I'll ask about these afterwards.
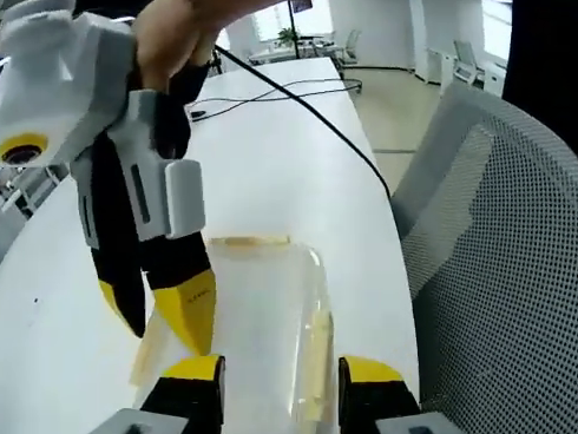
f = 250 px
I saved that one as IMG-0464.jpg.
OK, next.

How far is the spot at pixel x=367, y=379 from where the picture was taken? About 76 mm.
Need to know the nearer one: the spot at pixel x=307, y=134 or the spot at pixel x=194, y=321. The spot at pixel x=194, y=321.
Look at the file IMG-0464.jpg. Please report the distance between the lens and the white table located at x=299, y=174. About 371 mm.
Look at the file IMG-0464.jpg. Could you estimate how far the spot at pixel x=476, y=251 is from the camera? About 167 mm.
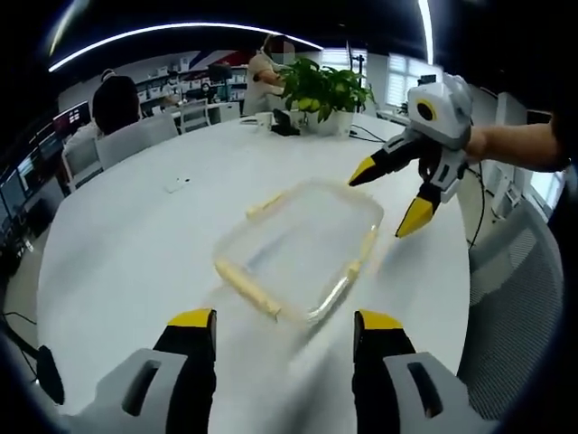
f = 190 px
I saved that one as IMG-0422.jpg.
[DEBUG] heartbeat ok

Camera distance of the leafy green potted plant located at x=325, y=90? About 570 mm.
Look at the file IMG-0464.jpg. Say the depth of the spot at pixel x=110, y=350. About 195 mm.
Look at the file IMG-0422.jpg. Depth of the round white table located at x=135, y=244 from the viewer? About 241 mm.
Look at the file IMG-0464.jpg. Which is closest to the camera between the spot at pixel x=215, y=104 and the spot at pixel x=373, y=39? The spot at pixel x=215, y=104.
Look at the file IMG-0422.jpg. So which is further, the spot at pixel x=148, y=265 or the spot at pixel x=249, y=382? The spot at pixel x=148, y=265.
